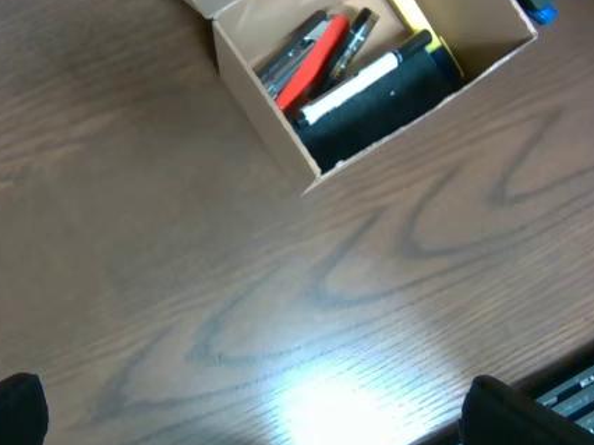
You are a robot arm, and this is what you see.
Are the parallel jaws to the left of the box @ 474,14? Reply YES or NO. YES
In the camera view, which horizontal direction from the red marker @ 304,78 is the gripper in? left
